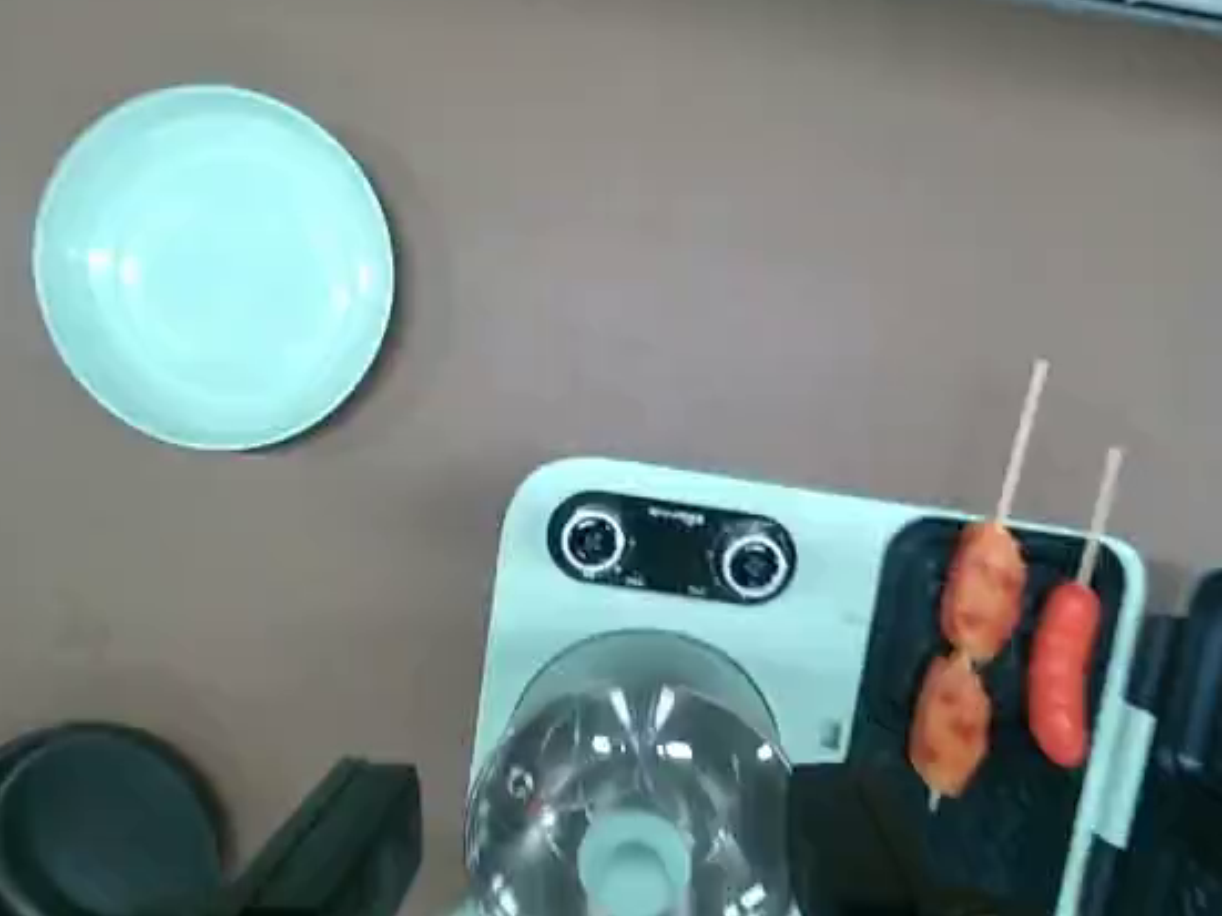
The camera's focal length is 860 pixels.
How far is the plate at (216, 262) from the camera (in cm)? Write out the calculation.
True size ≈ 19.6 cm
Opposite edges: (214, 87), (214, 449)
Size in the image = 449 - 87 = 362 px
Distance from the camera = focal length * true size / size in the image = 860 * 19.6 / 362 = 46.6 cm
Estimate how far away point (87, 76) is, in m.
0.478
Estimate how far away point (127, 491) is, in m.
0.504
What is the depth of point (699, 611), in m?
0.464
